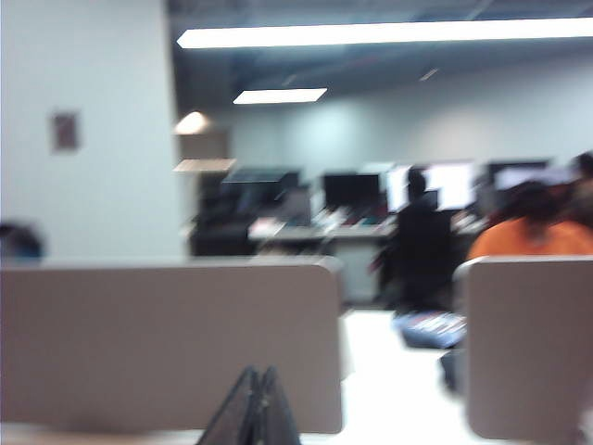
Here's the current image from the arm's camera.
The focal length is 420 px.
Work out how far the spot at (17, 226) is from the camera's viewpoint. Use metres.
Around 1.29 meters.
Work out how far the spot at (134, 95) is from the camera's viewpoint. Use metres.
Around 2.33 meters.
Work out how far the spot at (329, 157) is from the camera's viewpoint. Use metres.
Around 4.32 meters.
Work out how far the spot at (78, 124) is from the camera's viewpoint. Use metres.
Around 2.18 meters.
Work out how far the spot at (571, 48) is from the camera's viewpoint. Use metres.
Around 3.78 meters.
Work out how far the spot at (339, 211) is from the camera's viewpoint. Use metres.
Around 4.07 meters.
Distance, the spot at (134, 95) to the spot at (17, 226)? Use metres.
Around 1.26 meters.
How much distance separates the camera from the spot at (10, 310)? Use metres.
Around 0.74 meters.
